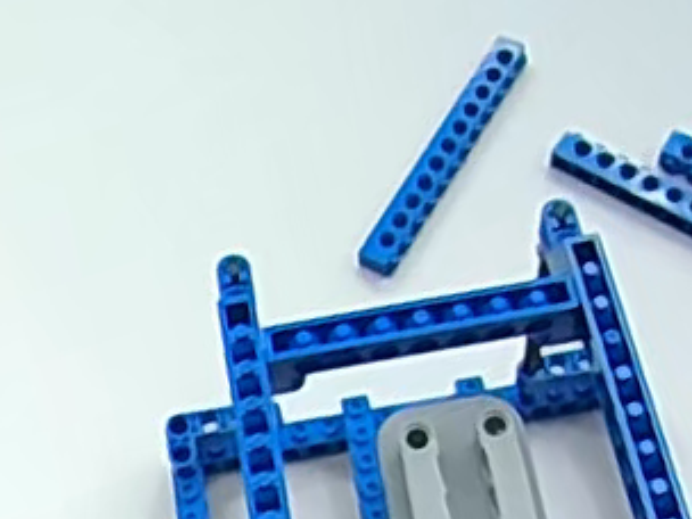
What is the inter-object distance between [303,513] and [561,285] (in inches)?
4.72

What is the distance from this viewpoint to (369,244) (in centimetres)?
39.8

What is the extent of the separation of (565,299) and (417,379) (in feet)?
0.348

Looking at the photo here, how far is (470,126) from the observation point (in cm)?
41.9

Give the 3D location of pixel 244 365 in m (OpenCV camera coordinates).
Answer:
(-0.020, 0.021, 0.259)

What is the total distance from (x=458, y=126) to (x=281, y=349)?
0.570ft

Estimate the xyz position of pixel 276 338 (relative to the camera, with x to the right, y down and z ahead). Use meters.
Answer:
(-0.014, 0.016, 0.263)

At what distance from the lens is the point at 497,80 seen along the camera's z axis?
0.428 meters

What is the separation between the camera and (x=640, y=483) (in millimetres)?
245

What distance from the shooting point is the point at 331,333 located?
26.4 cm

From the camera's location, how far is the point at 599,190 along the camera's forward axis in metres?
0.412

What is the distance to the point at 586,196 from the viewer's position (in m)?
0.413

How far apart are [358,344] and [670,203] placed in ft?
0.566

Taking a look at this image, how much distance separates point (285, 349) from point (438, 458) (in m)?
0.038

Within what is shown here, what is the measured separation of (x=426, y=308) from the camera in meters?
0.265

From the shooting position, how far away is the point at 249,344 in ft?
0.854

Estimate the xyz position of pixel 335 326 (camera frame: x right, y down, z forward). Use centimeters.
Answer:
(-0.2, 1.4, 26.4)
